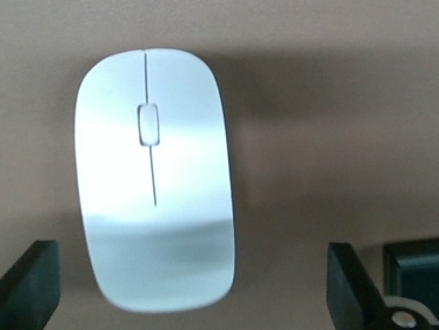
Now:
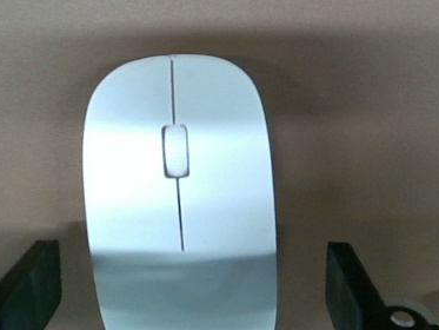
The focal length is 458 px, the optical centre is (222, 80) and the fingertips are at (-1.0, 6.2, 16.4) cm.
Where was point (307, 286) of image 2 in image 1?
[263, 247]
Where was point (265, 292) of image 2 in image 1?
[225, 250]
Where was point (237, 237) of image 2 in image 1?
[200, 200]
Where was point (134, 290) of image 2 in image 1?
[120, 243]
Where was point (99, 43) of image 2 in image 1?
[87, 42]
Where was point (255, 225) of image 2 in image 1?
[214, 191]
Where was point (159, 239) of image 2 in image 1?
[138, 202]
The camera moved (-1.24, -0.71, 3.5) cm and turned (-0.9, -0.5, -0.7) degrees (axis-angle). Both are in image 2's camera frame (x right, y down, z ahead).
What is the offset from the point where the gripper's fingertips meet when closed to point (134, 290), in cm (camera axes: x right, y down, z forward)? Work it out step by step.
Match in image 1: (120, 243)
Lens distortion: small
Without the rotation = (120, 243) rotated by (0.9, 0.5, 0.7) degrees = (123, 233)
Parallax in y = 233 − 290 = -57 px
Pixels from centre = 233 − 80 = 153 px
Depth = (focal length × move down − pixels from centre × move ahead) ÷ parallax = (458 × (-0.71) − 153 × 3.5) ÷ (-57) = (-325.18 − 535.5) ÷ (-57) = -860.68 ÷ (-57) = 15.1 cm
Right of the camera = (x − centre x) × depth ÷ focal length = (134 − 222) × 15.1 ÷ 458 = -2.9 cm
Down from the camera = (y − centre y) × depth ÷ focal length = (290 − 80) × 15.1 ÷ 458 = 6.9 cm
Offset = (right, down, depth) − fingertips = (-2.9, 6.9, 15.1) − (-1.0, 6.2, 16.4) = (-1.9, 0.7, -1.3) cm
Between the fingers? yes
